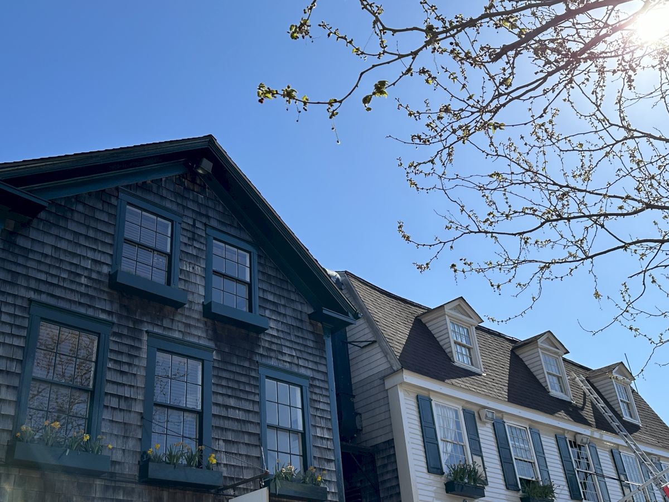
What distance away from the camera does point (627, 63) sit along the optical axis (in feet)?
24.5

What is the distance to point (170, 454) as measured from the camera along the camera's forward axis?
1045 centimetres

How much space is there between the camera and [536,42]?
698 cm

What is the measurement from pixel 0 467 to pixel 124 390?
2149mm

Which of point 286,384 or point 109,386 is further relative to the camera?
point 286,384

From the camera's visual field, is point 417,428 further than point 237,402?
Yes

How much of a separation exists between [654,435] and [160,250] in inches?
790

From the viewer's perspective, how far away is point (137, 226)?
12.2 meters

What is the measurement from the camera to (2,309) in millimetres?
9680

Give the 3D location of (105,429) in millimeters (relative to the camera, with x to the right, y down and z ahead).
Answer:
(-3256, 2528, 9977)

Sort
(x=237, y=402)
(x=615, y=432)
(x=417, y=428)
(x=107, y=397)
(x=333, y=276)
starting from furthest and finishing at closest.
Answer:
(x=615, y=432) → (x=333, y=276) → (x=417, y=428) → (x=237, y=402) → (x=107, y=397)

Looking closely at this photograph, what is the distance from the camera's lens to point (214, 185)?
1399cm

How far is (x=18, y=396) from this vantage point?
364 inches

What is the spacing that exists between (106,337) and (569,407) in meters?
15.6

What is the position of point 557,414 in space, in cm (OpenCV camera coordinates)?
(641, 469, 2022)

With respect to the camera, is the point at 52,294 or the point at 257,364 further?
the point at 257,364

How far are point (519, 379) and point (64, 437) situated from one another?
47.6 feet

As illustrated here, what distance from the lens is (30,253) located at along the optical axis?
10.4 m

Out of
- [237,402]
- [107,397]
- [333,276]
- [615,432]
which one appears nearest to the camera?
[107,397]

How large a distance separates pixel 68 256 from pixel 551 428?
14.4 metres

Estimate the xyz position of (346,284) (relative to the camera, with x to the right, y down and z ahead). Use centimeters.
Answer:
(32, 90, 1886)

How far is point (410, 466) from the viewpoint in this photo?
48.5 feet

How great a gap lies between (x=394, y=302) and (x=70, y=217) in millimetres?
10725
